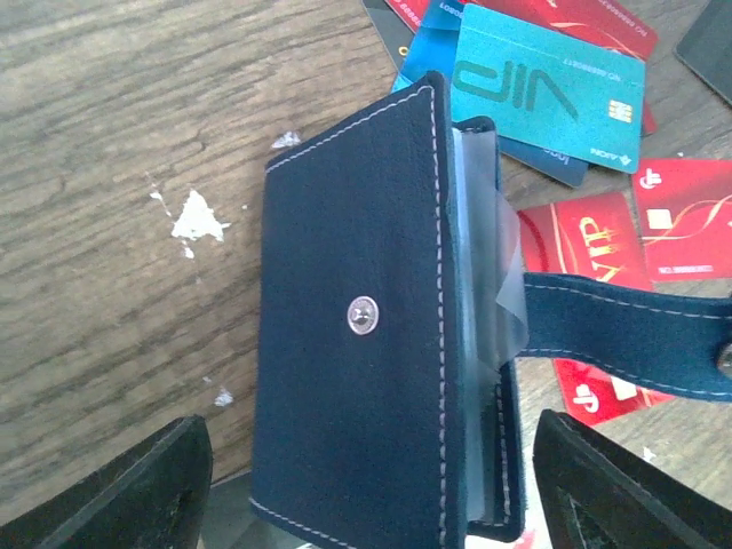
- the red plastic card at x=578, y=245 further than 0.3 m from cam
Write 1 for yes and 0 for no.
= 0
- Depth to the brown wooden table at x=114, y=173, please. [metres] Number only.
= 0.145
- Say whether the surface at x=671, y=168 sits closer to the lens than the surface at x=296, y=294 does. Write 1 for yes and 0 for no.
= 0
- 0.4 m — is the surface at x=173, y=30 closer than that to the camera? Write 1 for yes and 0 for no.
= 1
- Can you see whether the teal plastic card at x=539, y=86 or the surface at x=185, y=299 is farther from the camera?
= teal plastic card at x=539, y=86
